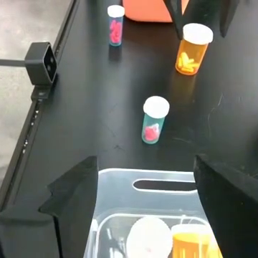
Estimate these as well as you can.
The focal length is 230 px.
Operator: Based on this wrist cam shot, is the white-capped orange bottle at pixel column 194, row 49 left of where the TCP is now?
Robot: No.
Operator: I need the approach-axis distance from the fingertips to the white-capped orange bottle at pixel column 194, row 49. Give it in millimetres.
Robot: 260
